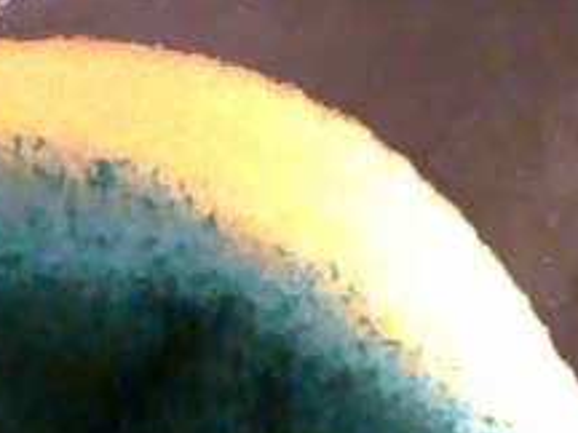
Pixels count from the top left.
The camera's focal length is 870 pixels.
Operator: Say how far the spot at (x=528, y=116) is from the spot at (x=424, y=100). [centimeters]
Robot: 2.2 cm
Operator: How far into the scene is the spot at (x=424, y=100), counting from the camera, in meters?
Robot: 0.187 m
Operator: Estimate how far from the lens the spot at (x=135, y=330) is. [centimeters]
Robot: 6.3 cm
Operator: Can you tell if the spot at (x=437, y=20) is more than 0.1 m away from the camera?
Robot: Yes
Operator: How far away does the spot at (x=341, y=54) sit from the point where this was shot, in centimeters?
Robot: 18.2 cm
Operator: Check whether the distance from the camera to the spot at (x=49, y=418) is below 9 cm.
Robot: Yes
